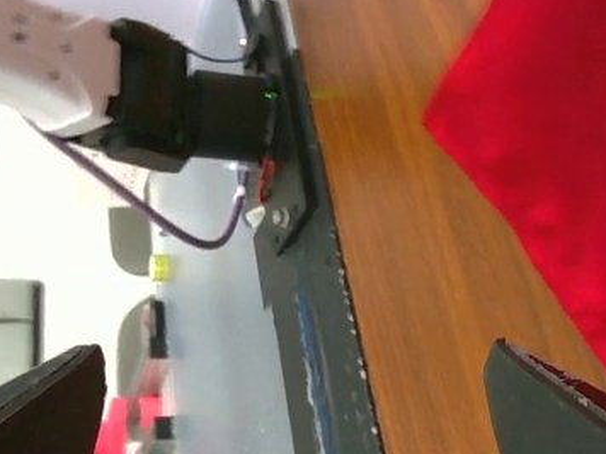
Camera-to-point at (598, 266) range?
It's roughly 21.2cm from the lens.
Camera-to-point at (271, 208) range?
It's roughly 49.4cm from the lens.
Camera-to-point at (19, 221) range?
It's roughly 254.2cm from the lens.
